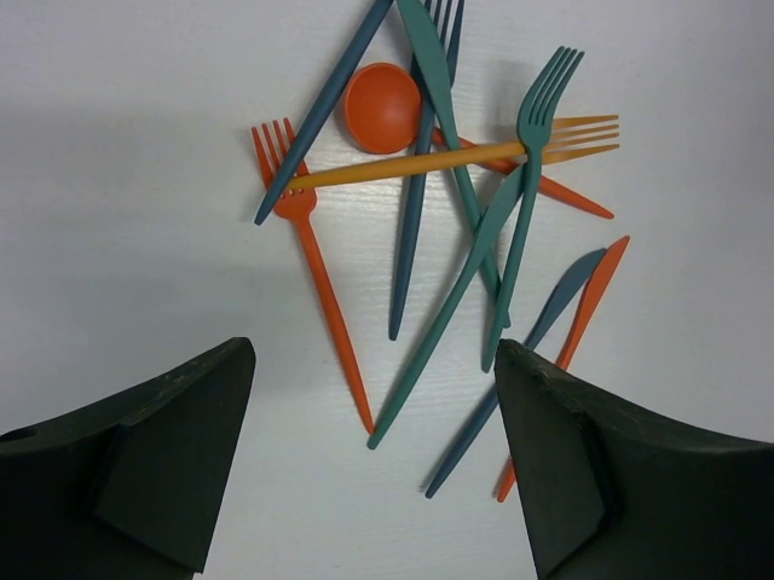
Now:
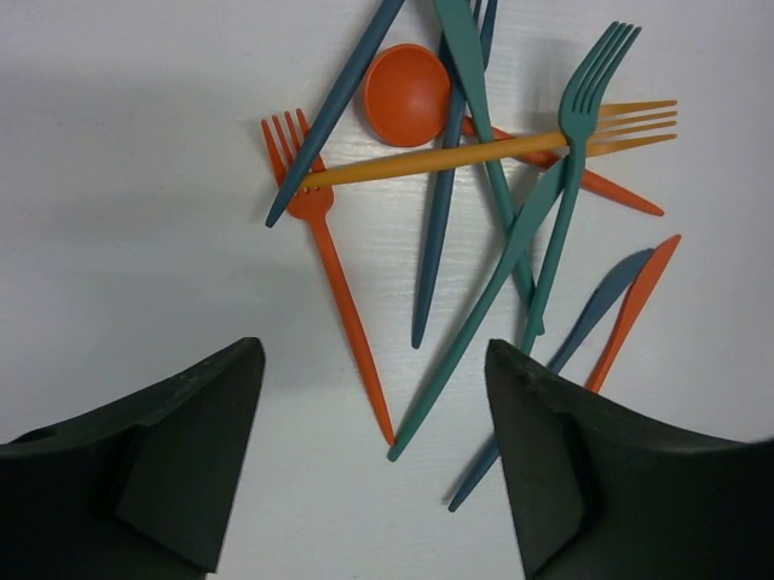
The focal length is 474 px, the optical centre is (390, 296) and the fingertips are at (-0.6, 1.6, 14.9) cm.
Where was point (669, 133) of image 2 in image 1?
[613, 143]
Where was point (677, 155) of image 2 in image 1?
[622, 163]
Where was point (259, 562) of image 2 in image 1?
[244, 557]
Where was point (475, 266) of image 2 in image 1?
[446, 263]
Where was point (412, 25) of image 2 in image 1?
[386, 46]
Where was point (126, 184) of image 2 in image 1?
[122, 188]
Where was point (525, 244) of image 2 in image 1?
[490, 243]
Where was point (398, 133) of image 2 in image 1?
[375, 141]
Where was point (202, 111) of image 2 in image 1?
[197, 120]
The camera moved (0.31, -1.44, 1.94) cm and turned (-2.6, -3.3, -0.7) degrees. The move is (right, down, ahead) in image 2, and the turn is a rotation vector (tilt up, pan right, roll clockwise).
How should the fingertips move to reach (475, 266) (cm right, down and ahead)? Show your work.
Same point in image 1: (446, 263)
Lens distortion: small
With the camera's turn undone = (446, 263) rotated by (2.6, 3.3, 0.7) degrees = (475, 242)
Parallax in y = 242 - 266 = -24 px
Pixels from centre = 242 - 296 = -54 px
Depth = (focal length · move down - pixels from centre · move ahead) / parallax = (474 · (-1.44) - (-54) · 1.94) / (-24) = (-682.56 - (-104.76)) / (-24) = -577.8 / (-24) = 24.1 cm
Right of the camera = (x - centre x) · depth / focal length = (475 - 390) · 24.1 / 474 = 4.3 cm
Down from the camera = (y - centre y) · depth / focal length = (266 - 296) · 24.1 / 474 = -1.5 cm
Offset = (right, down, depth) - fingertips = (4.3, -1.5, 24.1) - (-0.6, 1.6, 14.9) = (4.9, -3.1, 9.2) cm
Would closing now pinch that exact spot? no
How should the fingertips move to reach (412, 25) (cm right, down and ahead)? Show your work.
Same point in image 1: (386, 46)
Lens distortion: small
With the camera's turn undone = (386, 46) rotated by (2.6, 3.3, 0.7) degrees = (417, 18)
Parallax in y = 18 - 25 = -7 px, too small to triangulate
Estimated depth ≈ 20.2 cm
Right of the camera ≈ 0.9 cm
Down from the camera ≈ -11.7 cm
Offset = (right, down, depth) - fingertips = (0.9, -11.7, 20.2) - (-0.6, 1.6, 14.9) = (1.5, -13.3, 5.3) cm
Would closing now pinch that exact spot? no
